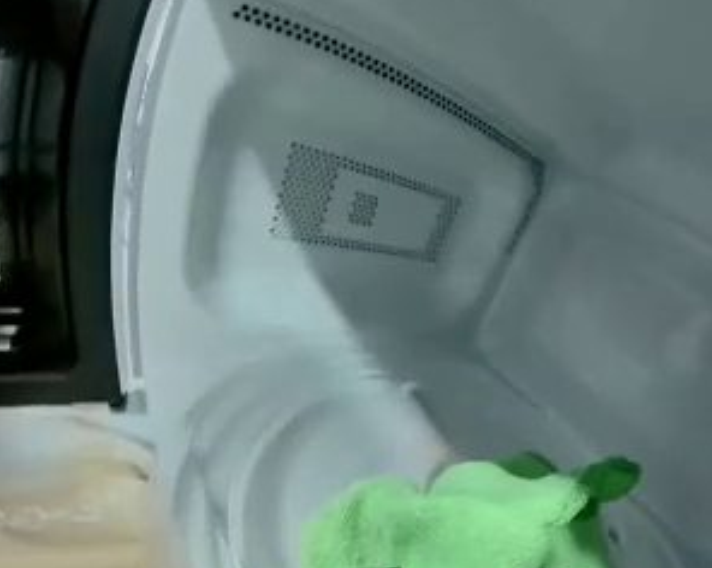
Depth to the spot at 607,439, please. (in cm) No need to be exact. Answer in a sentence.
Along the camera's viewing axis, the spot at 607,439 is 22 cm out.
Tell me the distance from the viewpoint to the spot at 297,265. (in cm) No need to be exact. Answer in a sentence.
The spot at 297,265 is at a depth of 24 cm.
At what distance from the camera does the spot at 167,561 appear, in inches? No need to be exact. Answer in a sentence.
The camera sees the spot at 167,561 at a depth of 5 in.
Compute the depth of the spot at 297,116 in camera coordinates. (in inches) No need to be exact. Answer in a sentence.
The z-distance from the camera to the spot at 297,116 is 7 in.
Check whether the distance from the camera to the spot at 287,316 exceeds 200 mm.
yes
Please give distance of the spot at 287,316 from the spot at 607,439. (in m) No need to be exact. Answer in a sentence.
The real-world distance between the spot at 287,316 and the spot at 607,439 is approximately 0.26 m.
